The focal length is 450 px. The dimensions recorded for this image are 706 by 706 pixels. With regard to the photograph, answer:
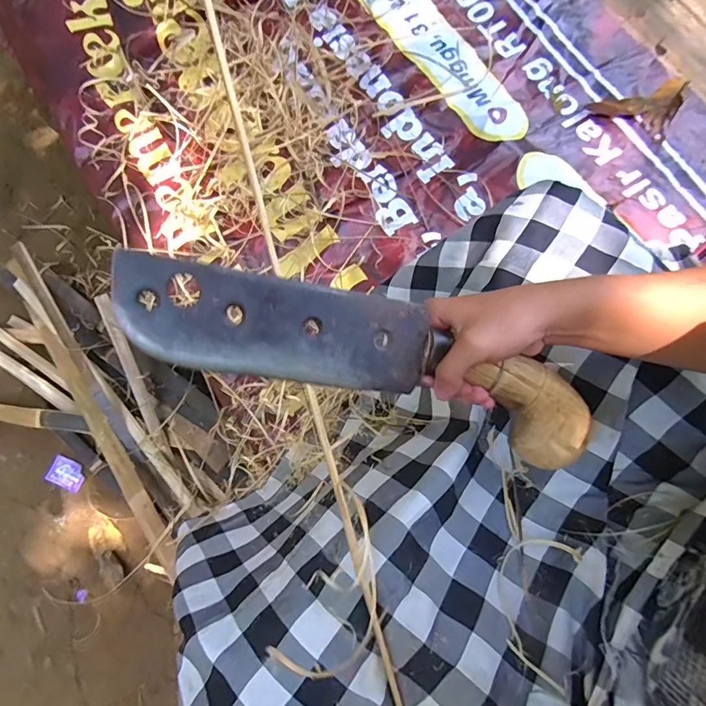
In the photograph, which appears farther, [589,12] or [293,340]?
[589,12]

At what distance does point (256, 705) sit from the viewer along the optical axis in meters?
0.324

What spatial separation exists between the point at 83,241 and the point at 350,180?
0.807 m

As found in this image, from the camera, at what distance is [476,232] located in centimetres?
48.4

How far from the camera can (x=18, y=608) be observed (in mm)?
927

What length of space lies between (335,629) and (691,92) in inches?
35.11

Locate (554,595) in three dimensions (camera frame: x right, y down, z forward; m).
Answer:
(0.168, 0.202, 0.371)

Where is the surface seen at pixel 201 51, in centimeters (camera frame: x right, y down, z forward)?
(-24.0, -47.7, 70.6)

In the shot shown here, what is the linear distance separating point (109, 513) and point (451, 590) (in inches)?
34.67

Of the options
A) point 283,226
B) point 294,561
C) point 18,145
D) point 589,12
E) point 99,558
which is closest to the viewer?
point 294,561

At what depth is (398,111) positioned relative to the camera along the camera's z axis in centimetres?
69.1

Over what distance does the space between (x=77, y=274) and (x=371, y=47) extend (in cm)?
84.9

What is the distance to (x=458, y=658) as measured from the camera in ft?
1.111

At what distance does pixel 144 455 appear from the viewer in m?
0.849

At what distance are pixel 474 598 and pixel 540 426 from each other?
0.152 m

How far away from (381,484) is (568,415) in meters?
0.171

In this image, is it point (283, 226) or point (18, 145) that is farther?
point (18, 145)

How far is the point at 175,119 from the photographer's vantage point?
634 mm

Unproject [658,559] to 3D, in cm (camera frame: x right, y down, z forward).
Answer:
(22.8, 15.4, 33.3)

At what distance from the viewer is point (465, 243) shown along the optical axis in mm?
490

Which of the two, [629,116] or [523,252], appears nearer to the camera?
[523,252]

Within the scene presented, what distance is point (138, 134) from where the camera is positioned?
68.9cm

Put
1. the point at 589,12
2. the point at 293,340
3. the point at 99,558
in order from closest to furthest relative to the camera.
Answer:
the point at 293,340, the point at 589,12, the point at 99,558
